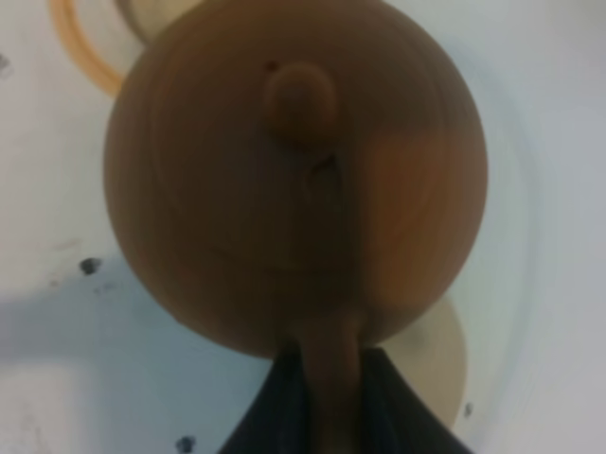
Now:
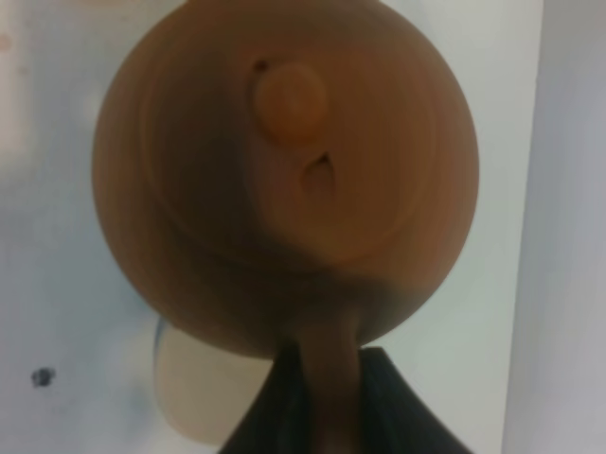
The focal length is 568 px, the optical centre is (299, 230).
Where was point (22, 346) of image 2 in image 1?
[165, 415]
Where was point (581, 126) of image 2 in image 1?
out of view
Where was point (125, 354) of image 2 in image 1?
hidden
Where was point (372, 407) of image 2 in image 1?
on the gripper
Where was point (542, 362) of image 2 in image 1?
out of view
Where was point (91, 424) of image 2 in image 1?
out of view
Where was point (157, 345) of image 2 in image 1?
hidden
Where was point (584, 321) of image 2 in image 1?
out of view
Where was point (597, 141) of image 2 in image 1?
out of view
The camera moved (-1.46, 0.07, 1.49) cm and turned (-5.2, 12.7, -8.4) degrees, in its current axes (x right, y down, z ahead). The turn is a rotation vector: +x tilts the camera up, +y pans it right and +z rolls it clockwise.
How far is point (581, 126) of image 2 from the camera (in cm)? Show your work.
In image 1: out of view, so can't triangulate
Depth by eye ≈ 40.2 cm
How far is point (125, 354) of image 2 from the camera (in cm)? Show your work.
In image 1: hidden, so can't triangulate
Depth by eye ≈ 21.8 cm
